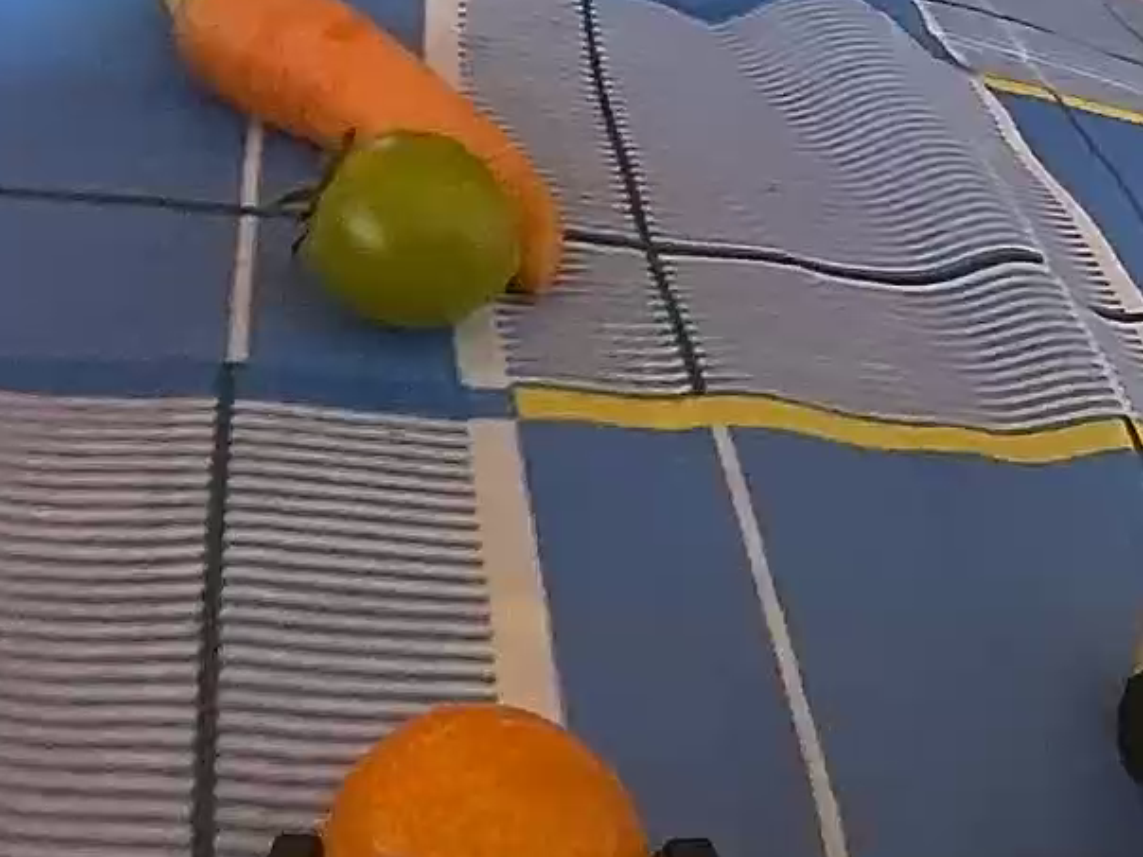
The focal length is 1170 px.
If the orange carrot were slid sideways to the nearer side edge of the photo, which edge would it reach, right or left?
left
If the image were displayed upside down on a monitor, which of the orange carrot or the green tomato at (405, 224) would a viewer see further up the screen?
the green tomato
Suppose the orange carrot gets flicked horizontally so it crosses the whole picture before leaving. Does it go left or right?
right
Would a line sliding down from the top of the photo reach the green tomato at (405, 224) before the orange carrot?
no
